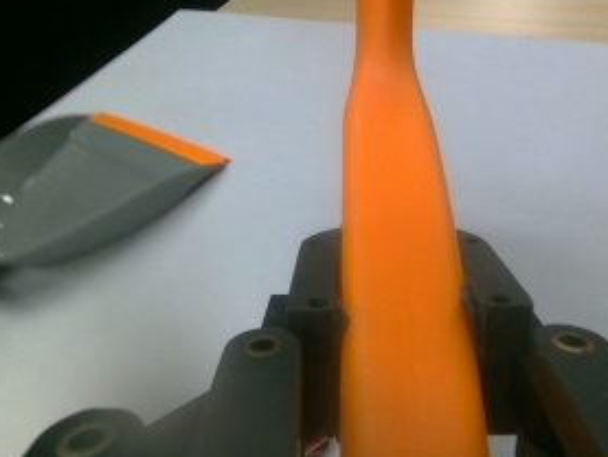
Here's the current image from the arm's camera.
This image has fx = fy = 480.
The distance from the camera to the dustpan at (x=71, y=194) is 35.2 cm.
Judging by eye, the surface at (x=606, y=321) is 16.0 cm from the camera.
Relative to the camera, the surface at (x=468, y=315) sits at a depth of 7.6 cm.
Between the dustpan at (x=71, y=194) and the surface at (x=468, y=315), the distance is 33.7 cm.
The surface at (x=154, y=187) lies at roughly 28.2 cm from the camera.
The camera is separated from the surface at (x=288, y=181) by 27.9 cm.
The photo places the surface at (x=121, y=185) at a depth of 33.3 cm.
